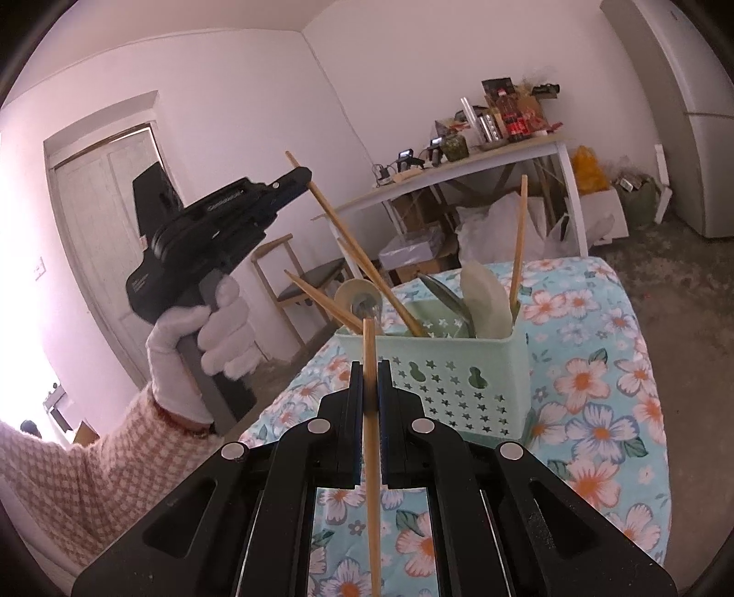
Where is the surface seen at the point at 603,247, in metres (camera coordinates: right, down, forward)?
(1.322, -0.318, 1.219)

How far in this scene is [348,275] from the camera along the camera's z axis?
177.0 centimetres

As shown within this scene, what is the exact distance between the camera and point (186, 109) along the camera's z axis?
1208 millimetres

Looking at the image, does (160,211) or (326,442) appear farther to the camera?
(160,211)

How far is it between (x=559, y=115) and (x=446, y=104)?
2.773 ft

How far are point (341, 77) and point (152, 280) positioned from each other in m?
2.759

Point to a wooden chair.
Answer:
(315,277)

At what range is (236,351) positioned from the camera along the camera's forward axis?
17.9cm

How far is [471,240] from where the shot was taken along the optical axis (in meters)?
1.326

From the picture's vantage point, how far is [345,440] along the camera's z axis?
75 millimetres

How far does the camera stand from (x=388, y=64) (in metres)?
1.698

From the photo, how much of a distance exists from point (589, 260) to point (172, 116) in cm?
215.2

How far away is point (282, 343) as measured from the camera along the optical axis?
170.2 cm

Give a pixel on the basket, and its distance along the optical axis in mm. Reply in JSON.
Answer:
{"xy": [459, 372], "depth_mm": 209}

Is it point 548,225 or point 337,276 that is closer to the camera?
point 548,225

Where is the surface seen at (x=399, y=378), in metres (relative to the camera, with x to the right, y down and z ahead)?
(0.024, 0.072, 0.261)

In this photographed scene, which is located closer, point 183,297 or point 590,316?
point 183,297

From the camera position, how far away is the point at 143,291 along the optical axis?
5.35 inches

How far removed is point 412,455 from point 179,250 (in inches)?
6.71
